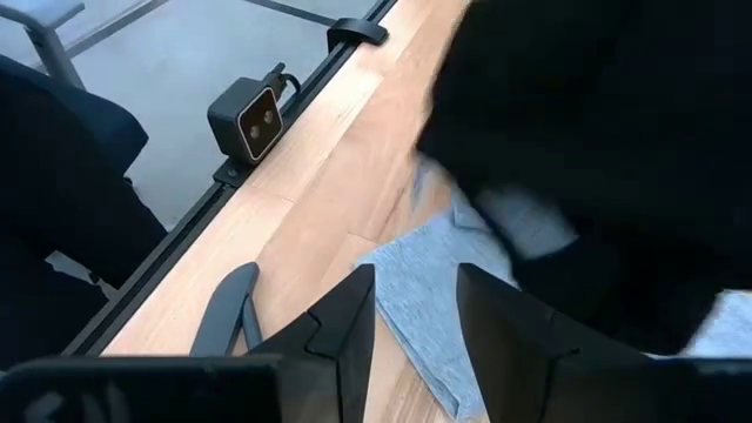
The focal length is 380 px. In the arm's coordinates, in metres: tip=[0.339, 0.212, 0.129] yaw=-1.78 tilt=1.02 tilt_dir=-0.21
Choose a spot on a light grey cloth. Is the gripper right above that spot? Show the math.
Light grey cloth: pixel (416, 262)
Spot straight below the gripper: (393, 391)
Error right in the picture: about 0.017 m
Error up in the picture: about 0.081 m
Picture right, in the arm's axes = (cos(yaw), sin(yaw)) = (cos(-1.78), sin(-1.78)) = (-0.208, -0.978)
Picture up, in the arm's axes = (-sin(yaw), cos(yaw)) = (0.978, -0.208)
Move = error right * picture right + error up * picture up = 0.017 * (-0.208, -0.978) + 0.081 * (0.978, -0.208) = (0.076, -0.033) m
Goal = tip + move = (0.339, 0.212) + (0.076, -0.033) = (0.415, 0.179) m
Length of the move = sqrt(0.076^2 + (-0.033)^2) = 0.083 m
Lined up (within 0.02 m)? 0.083 >= 0.02, so no
